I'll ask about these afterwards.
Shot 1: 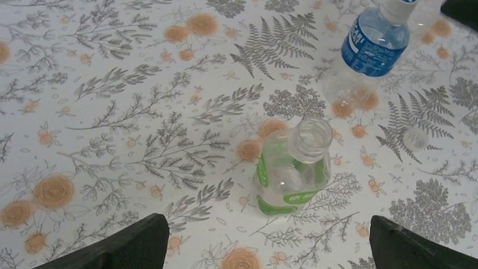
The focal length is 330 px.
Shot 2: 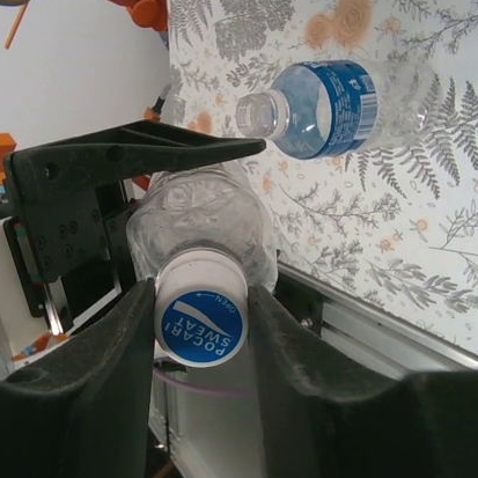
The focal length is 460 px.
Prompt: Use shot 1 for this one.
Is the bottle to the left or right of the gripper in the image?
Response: Right.

